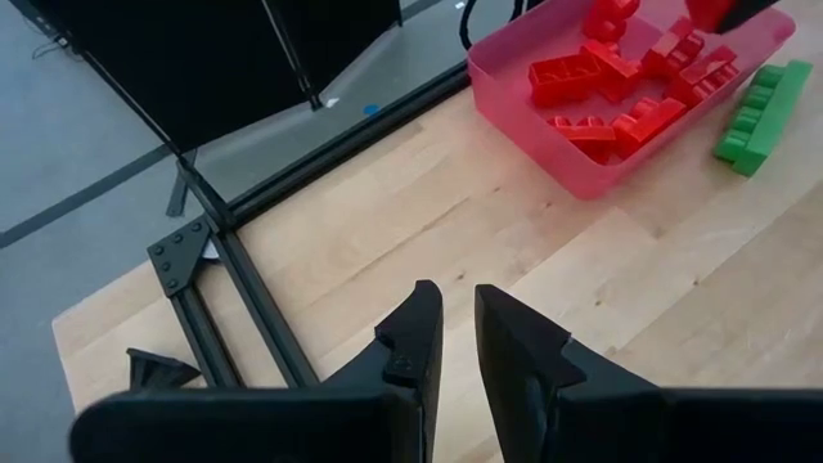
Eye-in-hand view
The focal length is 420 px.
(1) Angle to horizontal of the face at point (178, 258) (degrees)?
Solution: 3°
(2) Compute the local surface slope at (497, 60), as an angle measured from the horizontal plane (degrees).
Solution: 80°
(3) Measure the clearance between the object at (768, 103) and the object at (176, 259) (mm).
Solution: 251 millimetres
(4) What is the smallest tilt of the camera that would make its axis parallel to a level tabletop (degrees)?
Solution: 63°
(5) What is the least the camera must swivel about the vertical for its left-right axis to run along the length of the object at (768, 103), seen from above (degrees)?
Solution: 55°
